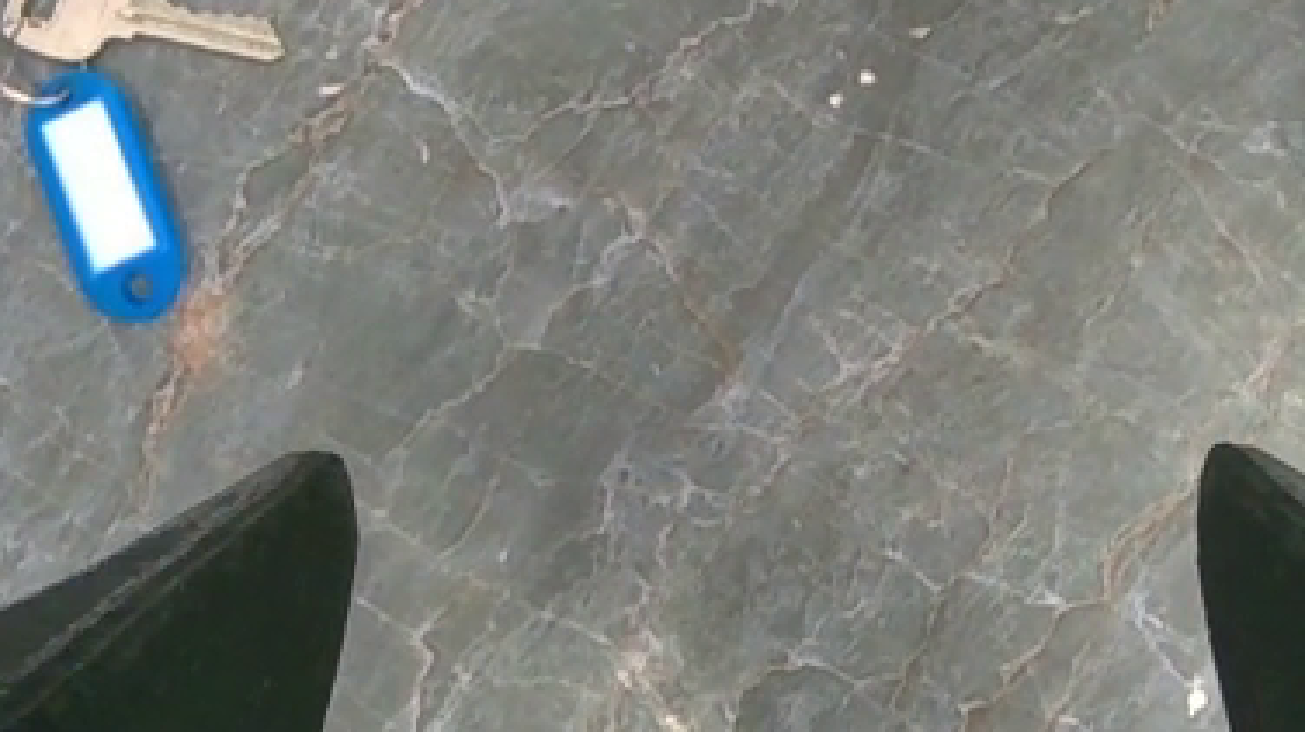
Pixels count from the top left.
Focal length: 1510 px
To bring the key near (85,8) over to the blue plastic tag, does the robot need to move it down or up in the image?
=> down
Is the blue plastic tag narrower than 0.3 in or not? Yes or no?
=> no
